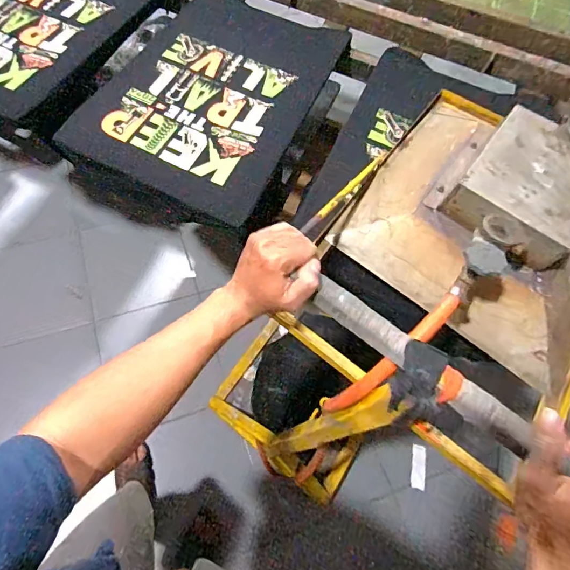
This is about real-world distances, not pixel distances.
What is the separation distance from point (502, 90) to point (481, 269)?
0.760 metres

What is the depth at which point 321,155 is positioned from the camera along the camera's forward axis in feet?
2.671

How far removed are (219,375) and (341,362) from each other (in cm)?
92.3

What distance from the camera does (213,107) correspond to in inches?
31.57

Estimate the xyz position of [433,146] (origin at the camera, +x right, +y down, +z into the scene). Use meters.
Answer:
(0.249, -0.242, 0.741)

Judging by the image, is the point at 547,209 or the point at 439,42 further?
the point at 439,42

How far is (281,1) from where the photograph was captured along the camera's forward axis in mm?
1013

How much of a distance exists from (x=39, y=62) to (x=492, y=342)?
978 mm

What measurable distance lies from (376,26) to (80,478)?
1096mm

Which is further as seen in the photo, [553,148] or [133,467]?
[133,467]

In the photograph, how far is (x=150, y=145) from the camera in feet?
2.412

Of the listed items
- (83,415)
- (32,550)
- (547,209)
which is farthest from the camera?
(547,209)

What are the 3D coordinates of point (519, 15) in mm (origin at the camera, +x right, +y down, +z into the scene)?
(605, -712, 1112)

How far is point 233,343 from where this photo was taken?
4.817ft

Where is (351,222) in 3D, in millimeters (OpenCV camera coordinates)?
(99, -103, 681)

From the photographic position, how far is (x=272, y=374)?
126.0cm

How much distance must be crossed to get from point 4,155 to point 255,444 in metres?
1.613

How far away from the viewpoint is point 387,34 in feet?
3.276

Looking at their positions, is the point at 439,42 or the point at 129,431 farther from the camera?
the point at 439,42

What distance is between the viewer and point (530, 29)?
3.638 feet

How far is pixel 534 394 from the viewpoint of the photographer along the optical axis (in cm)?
65.3

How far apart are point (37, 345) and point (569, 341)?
1.501 m

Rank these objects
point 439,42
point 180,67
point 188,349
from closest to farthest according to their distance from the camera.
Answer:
point 188,349
point 180,67
point 439,42
